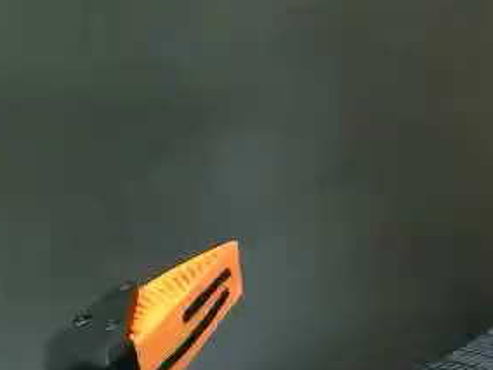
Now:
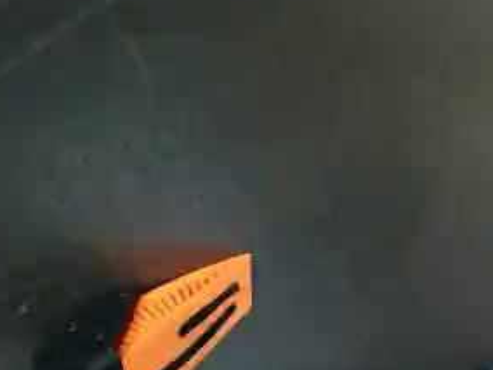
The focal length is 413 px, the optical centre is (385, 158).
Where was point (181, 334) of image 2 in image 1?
on the gripper
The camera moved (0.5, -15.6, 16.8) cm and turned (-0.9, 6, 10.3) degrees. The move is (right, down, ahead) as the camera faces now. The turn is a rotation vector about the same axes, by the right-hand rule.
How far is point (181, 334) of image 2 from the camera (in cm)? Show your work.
Match in image 1: it moves with the camera, so can't triangulate
Estimated depth ≈ 14.2 cm
